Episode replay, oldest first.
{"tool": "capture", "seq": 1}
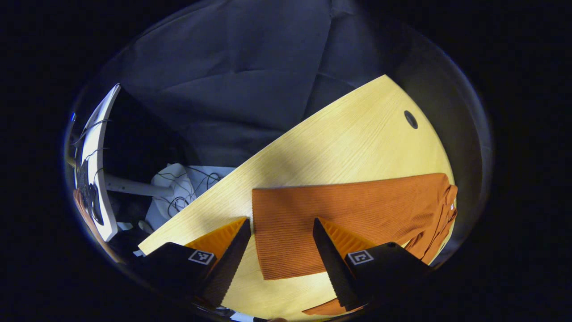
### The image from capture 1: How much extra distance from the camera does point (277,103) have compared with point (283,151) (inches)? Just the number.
14.6

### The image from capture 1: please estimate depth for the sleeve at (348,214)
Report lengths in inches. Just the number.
5.8

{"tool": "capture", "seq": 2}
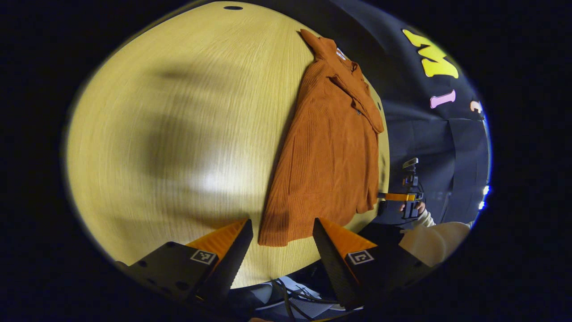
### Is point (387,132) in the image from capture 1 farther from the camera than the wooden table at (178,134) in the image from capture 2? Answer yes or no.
Yes.

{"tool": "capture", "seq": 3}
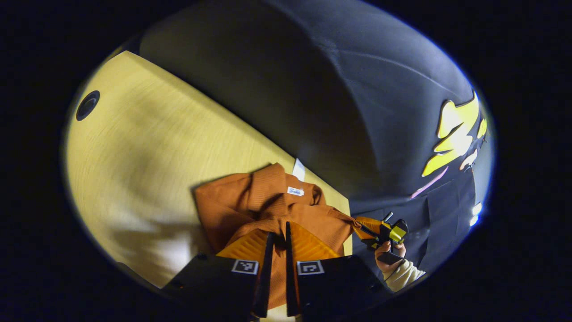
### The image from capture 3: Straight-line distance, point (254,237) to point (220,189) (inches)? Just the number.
3.4

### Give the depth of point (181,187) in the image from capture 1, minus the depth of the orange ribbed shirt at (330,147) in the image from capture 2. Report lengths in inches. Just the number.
18.3

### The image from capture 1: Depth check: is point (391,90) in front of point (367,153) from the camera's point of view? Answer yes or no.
No.

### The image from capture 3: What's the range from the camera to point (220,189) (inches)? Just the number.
6.2

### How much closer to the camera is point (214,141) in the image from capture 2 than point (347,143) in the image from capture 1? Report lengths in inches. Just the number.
2.3

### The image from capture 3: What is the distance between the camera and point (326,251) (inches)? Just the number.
3.2

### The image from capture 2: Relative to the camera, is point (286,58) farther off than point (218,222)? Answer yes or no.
Yes.

